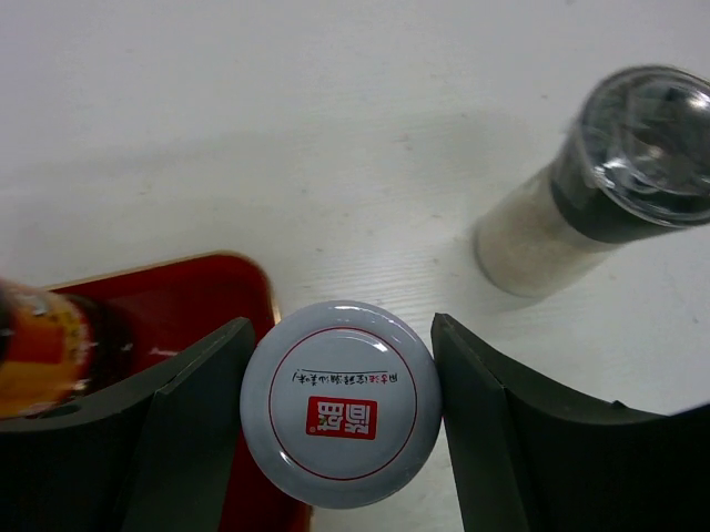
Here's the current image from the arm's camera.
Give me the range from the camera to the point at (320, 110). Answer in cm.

Looks like 29.9 centimeters.

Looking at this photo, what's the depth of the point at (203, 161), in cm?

Around 28.6 centimeters.

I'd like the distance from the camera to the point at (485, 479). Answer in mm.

Estimated at 90 millimeters.

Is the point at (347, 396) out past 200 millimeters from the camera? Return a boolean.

False

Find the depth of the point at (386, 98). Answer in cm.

I'd say 30.3 centimeters.

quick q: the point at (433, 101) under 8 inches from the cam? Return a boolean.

False

